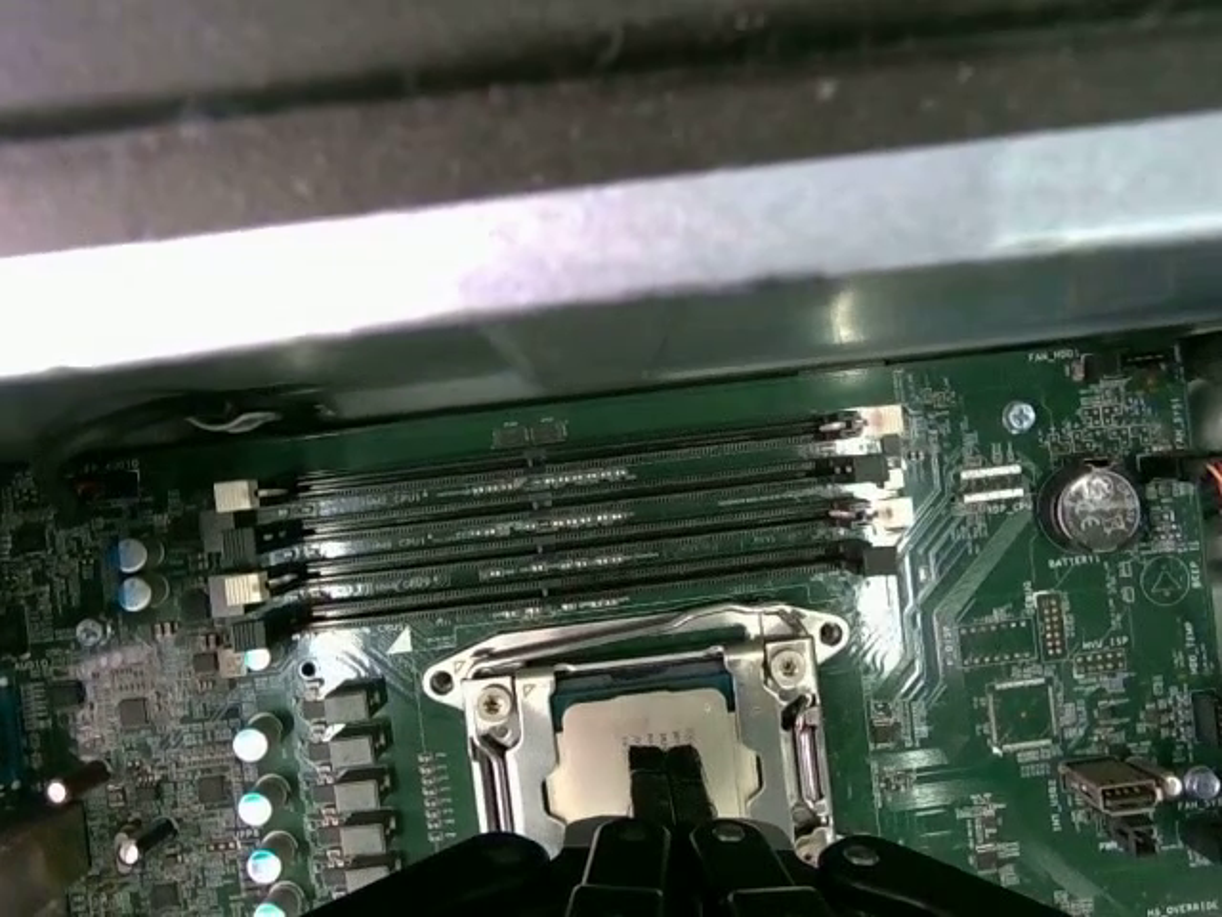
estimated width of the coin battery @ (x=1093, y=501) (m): 0.024
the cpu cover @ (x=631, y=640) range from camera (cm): 18.0
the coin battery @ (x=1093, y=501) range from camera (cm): 17.8
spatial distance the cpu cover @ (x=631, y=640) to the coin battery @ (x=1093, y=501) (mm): 115
